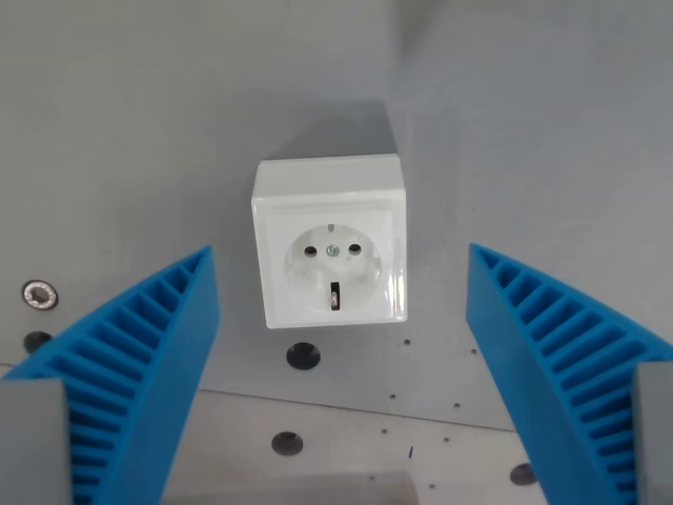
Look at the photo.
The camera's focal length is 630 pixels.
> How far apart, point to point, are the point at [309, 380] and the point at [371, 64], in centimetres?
Roughly 16.8 cm in a straight line.
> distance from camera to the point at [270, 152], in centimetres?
I'd say 28.6 cm.
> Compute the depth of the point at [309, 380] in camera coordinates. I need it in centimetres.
Around 34.4 cm.
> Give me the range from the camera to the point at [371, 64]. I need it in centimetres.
Maybe 26.9 cm.
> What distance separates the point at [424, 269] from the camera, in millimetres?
314 mm or so.
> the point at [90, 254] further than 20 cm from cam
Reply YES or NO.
YES
